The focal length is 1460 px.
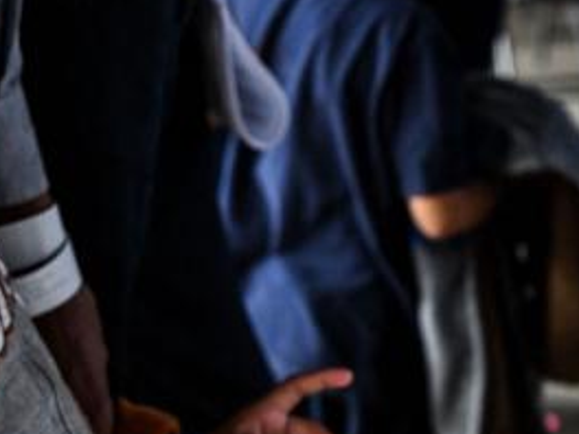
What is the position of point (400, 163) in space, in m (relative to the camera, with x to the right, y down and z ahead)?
(0.12, -0.06, 1.55)

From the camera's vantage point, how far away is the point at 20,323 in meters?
0.82

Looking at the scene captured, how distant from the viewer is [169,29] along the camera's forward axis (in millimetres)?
1084

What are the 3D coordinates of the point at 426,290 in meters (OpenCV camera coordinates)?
(0.15, 0.08, 1.62)

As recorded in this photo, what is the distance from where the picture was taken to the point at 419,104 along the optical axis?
153 cm

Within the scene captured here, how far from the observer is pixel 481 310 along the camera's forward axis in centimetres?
162

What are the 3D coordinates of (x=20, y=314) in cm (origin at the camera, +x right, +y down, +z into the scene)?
(-15, 6, 84)

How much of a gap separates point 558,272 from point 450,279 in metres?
0.15

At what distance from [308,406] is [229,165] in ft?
0.95

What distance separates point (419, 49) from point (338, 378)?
62 cm

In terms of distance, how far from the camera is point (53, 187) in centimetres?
105

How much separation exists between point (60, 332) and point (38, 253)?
0.06 m

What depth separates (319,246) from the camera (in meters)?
1.65

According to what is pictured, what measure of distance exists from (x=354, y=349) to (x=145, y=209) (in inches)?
23.8

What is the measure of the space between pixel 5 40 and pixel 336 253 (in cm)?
78

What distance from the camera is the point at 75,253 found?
1.07 m

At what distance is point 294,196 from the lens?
1.62 metres

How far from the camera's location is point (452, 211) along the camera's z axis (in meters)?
1.56
